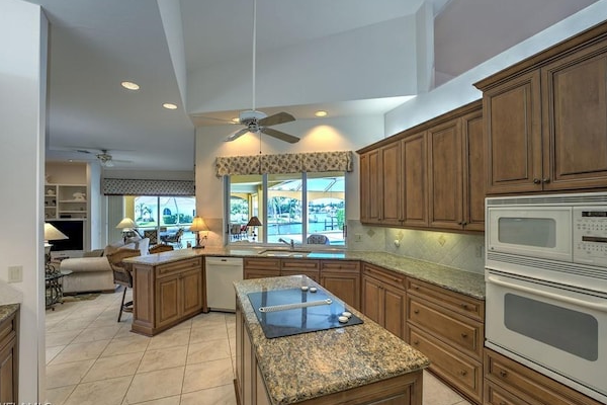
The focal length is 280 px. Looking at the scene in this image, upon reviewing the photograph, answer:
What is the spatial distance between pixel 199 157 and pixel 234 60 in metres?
1.72

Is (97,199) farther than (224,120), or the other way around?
(97,199)

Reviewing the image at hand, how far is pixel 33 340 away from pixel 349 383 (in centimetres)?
225

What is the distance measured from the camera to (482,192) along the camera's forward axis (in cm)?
232

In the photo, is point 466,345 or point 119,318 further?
point 119,318

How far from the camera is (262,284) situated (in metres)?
2.29

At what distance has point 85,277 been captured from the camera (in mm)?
4967

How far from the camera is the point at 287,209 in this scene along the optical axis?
4.80 m

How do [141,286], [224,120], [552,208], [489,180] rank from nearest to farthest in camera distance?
1. [552,208]
2. [489,180]
3. [141,286]
4. [224,120]

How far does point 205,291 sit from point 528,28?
573 centimetres

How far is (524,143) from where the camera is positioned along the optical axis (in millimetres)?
1792

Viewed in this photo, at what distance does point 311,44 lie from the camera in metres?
3.89

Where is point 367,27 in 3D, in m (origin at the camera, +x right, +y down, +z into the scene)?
(0.86, -2.34, 3.70)

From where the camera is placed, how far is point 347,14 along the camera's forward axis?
3.49 metres

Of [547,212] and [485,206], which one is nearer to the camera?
[547,212]

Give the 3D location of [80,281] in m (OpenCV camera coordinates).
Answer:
(-3.98, 1.42, 4.95)

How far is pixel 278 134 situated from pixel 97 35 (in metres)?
1.68

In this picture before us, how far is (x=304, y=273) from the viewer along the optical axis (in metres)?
3.80

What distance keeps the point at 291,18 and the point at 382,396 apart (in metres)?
3.94

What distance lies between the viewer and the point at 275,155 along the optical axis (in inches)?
180

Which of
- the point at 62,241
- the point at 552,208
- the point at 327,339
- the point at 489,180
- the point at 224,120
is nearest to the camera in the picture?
the point at 327,339

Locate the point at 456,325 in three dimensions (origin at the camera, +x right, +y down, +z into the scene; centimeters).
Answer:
(126, 101, 224)

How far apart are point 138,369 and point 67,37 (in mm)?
3035
